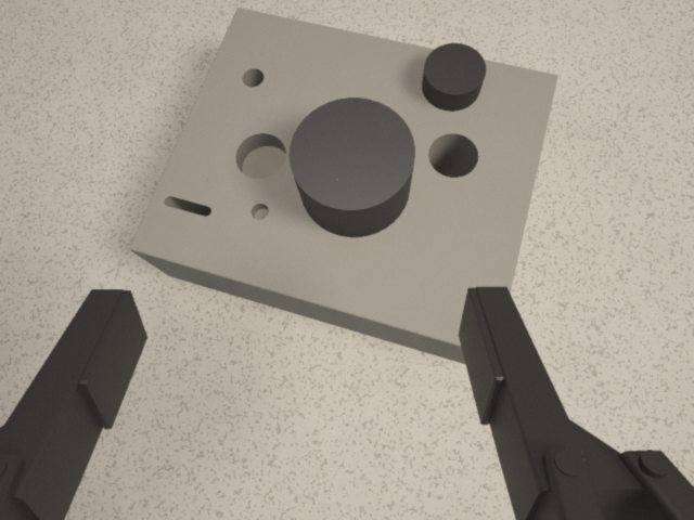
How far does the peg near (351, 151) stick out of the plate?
3cm.
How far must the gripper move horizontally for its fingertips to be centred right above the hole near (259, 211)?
7cm.
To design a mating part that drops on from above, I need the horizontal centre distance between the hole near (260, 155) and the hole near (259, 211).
3cm.
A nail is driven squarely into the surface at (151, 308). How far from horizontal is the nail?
90°.
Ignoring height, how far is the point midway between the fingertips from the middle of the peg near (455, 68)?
14cm.
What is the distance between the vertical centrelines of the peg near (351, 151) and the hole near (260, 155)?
5cm.
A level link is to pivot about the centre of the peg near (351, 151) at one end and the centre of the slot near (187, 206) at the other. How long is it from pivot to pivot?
8cm.
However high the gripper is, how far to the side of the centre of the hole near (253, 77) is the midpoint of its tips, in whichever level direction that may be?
15cm.
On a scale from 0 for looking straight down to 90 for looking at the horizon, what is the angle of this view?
17°.
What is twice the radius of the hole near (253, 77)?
1cm.
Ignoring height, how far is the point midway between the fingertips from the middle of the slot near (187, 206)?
10cm.
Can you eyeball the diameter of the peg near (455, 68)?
3cm.
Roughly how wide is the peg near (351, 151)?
5cm.
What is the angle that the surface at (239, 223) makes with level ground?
0°.
